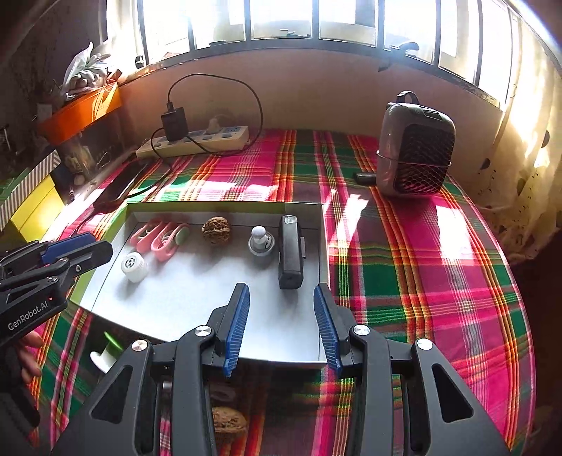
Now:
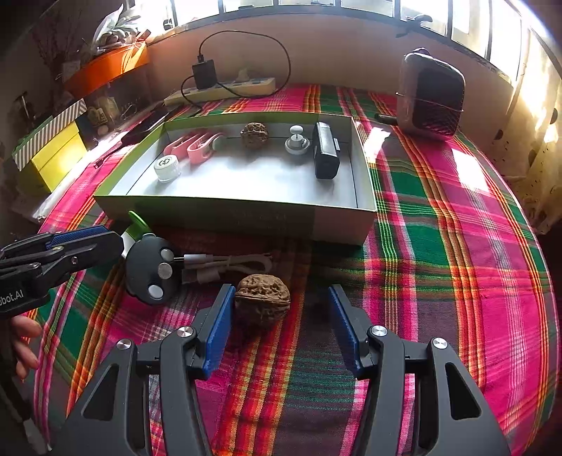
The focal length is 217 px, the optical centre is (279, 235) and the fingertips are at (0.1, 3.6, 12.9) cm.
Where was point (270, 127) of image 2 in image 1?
[234, 218]
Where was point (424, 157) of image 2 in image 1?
[404, 232]
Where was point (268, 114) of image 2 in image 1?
[230, 204]
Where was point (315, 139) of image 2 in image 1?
[280, 238]
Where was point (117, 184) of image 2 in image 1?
[86, 289]
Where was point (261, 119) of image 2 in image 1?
[223, 208]
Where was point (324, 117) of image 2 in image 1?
[291, 205]
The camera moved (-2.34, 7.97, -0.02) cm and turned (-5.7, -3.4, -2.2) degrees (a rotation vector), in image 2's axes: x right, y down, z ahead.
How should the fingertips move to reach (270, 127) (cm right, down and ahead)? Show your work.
In image 1: (234, 218)
Lens distortion: too large to triangulate
Estimated depth ≈ 22.6 cm
Right of the camera ≈ -1.0 cm
Down from the camera ≈ -12.4 cm
From the fingertips = (right, down, depth) - fingertips = (-1.0, -12.4, 22.6) - (0.1, 3.6, 12.9) = (-1.1, -16.0, 9.7) cm
Between the fingers? no
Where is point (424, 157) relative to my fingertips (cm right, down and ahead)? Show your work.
In image 1: (404, 232)
Lens distortion: too large to triangulate
Estimated depth ≈ 21.8 cm
Right of the camera ≈ 18.6 cm
Down from the camera ≈ -10.0 cm
From the fingertips = (right, down, depth) - fingertips = (18.6, -10.0, 21.8) - (0.1, 3.6, 12.9) = (18.5, -13.6, 8.9) cm
Between the fingers? no
